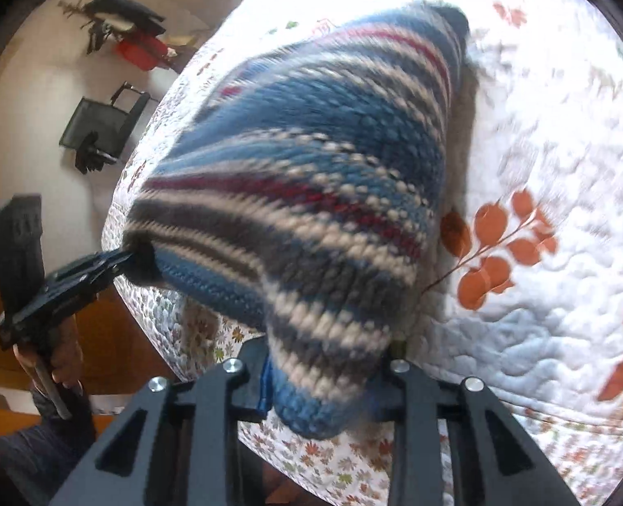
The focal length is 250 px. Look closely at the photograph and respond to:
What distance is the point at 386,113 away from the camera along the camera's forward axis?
0.081 m

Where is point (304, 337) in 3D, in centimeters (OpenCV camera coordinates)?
(-0.2, 2.7, 7.7)

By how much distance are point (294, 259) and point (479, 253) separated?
11.7 centimetres

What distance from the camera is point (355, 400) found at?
0.075 m

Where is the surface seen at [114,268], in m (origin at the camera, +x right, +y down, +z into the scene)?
(-0.175, 0.013, 0.173)

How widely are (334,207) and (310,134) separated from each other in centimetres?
3.1

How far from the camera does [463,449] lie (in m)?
0.048

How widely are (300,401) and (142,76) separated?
2.475 metres

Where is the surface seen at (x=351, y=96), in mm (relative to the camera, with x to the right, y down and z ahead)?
(15, -60, 82)

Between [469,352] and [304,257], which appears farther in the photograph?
[469,352]

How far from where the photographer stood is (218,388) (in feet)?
0.224

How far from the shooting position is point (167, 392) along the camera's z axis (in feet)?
0.212

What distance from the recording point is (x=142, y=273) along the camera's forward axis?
0.182m

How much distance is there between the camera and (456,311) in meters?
0.130

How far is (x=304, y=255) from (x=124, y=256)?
0.189 meters

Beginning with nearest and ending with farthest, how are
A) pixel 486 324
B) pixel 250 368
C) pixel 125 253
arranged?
pixel 250 368 → pixel 486 324 → pixel 125 253

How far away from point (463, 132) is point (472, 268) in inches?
3.92

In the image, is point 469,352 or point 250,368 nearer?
point 250,368

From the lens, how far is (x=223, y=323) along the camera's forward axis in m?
0.223

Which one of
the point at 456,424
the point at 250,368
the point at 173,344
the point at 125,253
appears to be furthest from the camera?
the point at 173,344

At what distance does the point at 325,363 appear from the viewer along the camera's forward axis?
7.5 cm

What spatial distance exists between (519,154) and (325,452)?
0.262 m
